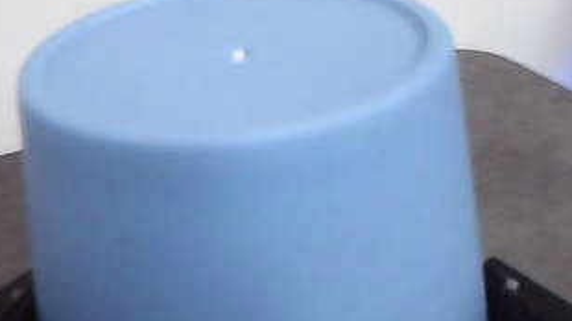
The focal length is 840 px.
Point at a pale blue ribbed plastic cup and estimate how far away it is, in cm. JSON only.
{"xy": [259, 266], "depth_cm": 8.8}
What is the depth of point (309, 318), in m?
0.09
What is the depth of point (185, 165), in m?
0.09
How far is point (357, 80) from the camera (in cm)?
9.5
